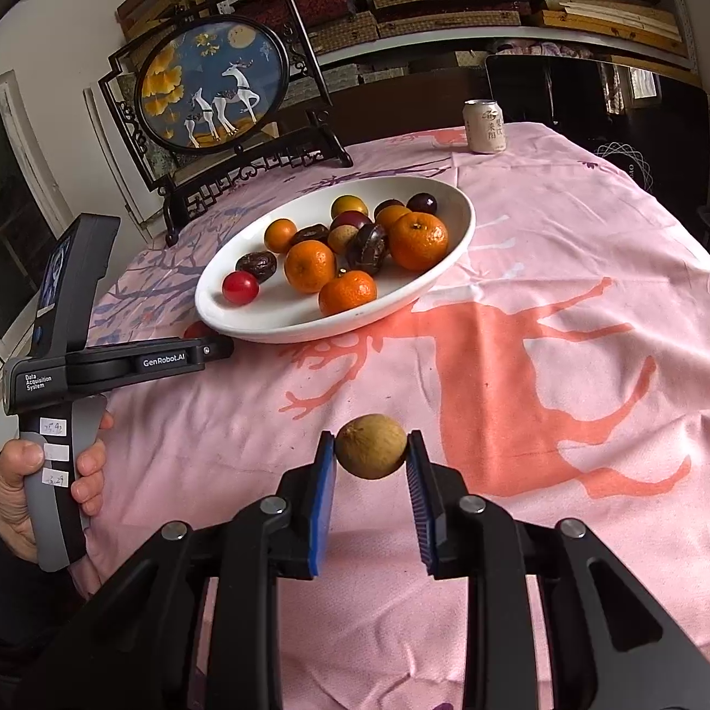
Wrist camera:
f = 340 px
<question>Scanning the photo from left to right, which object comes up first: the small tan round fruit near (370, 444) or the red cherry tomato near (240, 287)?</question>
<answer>the red cherry tomato</answer>
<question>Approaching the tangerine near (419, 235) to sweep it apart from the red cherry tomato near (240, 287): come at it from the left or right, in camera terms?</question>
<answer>left</answer>
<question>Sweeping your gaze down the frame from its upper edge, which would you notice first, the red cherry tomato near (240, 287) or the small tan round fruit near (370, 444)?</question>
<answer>the red cherry tomato</answer>
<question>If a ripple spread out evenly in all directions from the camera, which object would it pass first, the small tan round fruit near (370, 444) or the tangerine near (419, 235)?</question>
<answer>the small tan round fruit</answer>
